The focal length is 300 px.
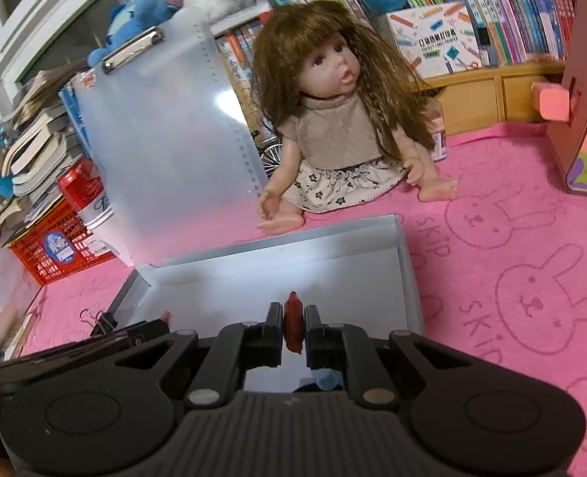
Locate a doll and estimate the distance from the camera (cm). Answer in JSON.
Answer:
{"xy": [336, 115], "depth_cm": 28.6}

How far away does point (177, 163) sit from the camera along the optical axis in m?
0.362

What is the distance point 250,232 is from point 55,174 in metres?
0.357

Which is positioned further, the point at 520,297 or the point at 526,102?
the point at 526,102

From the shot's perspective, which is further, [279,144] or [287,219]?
[279,144]

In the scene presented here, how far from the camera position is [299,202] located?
34.0 cm

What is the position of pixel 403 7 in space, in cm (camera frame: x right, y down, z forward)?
(14.3, -29.9, 28.4)

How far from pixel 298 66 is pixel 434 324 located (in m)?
0.242

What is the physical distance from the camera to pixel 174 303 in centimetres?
29.6

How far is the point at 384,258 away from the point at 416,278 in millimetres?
34

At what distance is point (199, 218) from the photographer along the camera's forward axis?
378 millimetres

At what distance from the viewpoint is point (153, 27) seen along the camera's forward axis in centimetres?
29.5

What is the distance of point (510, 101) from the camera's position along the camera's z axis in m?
0.305

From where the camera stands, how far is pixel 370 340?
8.4 centimetres

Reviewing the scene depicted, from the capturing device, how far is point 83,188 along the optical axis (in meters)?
0.332

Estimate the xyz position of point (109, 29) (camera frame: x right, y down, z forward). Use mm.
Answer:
(-313, -356, 345)

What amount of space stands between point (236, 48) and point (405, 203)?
291mm
